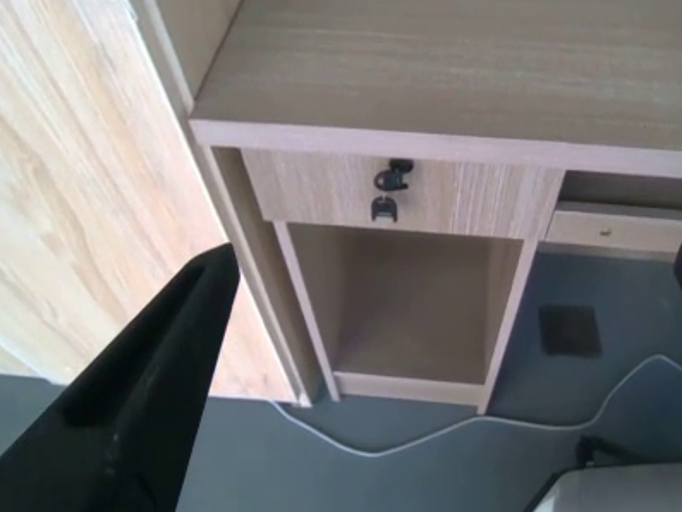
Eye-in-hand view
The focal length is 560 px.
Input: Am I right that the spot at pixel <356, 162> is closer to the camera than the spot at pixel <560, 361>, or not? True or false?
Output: True.
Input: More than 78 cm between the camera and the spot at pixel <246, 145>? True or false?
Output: False.
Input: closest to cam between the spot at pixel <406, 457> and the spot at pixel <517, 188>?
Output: The spot at pixel <517, 188>.
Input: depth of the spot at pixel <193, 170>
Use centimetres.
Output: 49 cm.
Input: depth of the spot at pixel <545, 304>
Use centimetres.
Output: 106 cm.
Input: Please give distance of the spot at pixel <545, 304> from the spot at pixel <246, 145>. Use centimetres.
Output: 78 cm.
